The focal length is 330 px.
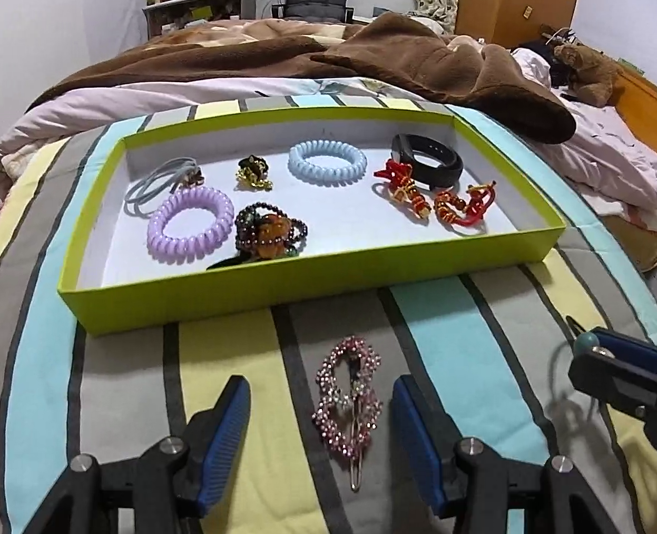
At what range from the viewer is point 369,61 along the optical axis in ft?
1.744

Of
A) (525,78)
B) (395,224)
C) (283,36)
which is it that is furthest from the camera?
(283,36)

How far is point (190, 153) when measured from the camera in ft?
0.713

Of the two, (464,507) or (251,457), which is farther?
(251,457)

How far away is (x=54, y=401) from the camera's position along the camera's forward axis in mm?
98

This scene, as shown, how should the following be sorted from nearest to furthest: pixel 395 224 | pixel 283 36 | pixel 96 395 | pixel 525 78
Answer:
1. pixel 96 395
2. pixel 395 224
3. pixel 525 78
4. pixel 283 36

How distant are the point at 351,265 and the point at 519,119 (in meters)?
0.554

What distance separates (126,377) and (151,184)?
0.142 meters

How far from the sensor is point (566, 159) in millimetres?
526

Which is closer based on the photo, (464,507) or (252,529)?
(464,507)

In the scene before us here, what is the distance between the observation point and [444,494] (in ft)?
0.199

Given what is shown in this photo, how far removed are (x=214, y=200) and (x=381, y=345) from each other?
12.4 centimetres

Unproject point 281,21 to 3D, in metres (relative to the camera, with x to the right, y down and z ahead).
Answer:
(-0.160, -0.904, 0.924)

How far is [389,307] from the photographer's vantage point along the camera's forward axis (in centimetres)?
15.2

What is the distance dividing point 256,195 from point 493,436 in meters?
0.184

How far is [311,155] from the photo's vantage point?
23.3cm

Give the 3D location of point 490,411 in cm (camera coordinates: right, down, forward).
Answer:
(7.2, 6.1, 11.9)

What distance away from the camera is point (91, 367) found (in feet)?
0.374

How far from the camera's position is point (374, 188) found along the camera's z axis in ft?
0.696

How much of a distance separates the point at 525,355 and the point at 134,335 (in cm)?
19.2

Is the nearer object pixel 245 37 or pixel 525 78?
pixel 525 78

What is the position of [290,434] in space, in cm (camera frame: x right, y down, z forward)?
(-1.4, 6.2, 10.8)

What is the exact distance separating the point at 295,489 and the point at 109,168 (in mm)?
212
